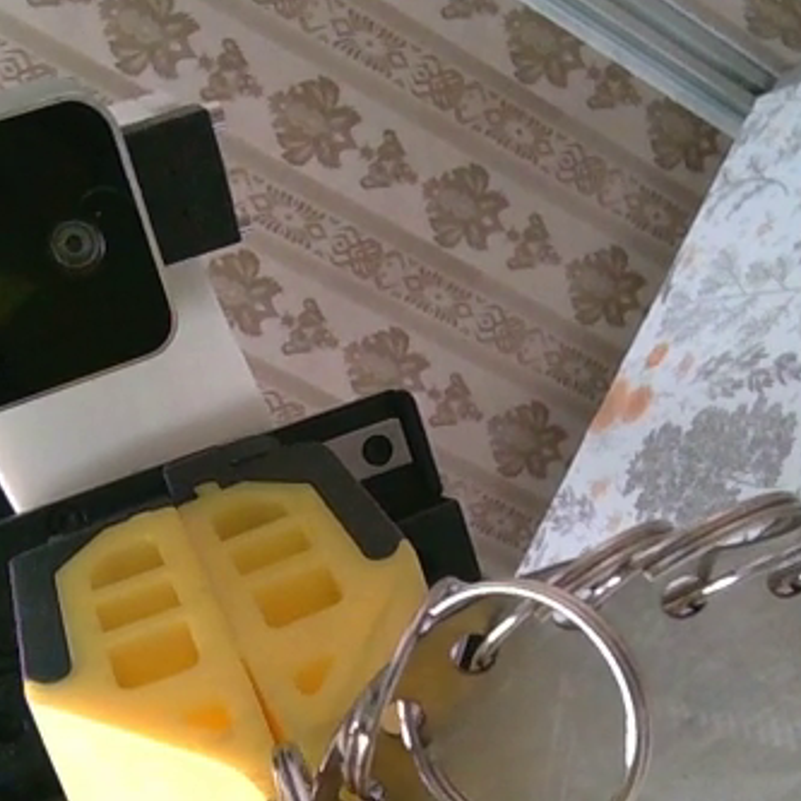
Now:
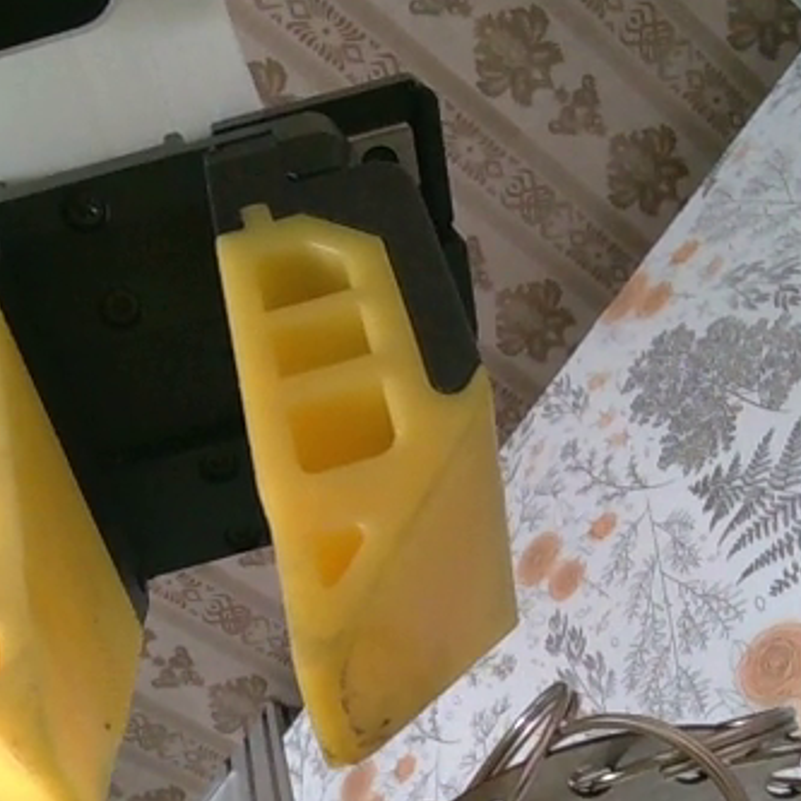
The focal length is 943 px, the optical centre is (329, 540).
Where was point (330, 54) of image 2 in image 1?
[296, 235]
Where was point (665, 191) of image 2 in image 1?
[626, 302]
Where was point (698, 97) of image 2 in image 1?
[639, 216]
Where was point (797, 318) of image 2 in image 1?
[773, 399]
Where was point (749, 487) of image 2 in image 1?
hidden
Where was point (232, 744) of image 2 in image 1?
out of view
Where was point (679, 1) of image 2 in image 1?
[603, 137]
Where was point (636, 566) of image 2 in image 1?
hidden
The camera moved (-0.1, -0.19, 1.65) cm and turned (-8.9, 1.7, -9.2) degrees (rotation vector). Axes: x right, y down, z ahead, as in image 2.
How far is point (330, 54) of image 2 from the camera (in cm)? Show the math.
Match in image 1: (296, 235)
Lens distortion: small
Corrected for the turn = (296, 235) rotated by (8.9, -1.7, 9.2) degrees = (330, 60)
Disparity in y = 60 - 54 = 6 px, too small to triangulate
Depth by eye ≈ 66.8 cm
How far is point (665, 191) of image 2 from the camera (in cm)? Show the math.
Match in image 1: (626, 302)
Lens distortion: small
Corrected for the turn = (626, 302) rotated by (8.9, -1.7, 9.2) degrees = (657, 194)
Disparity in x = 657 - 665 = -8 px, too small to triangulate
Depth by eye ≈ 74.2 cm
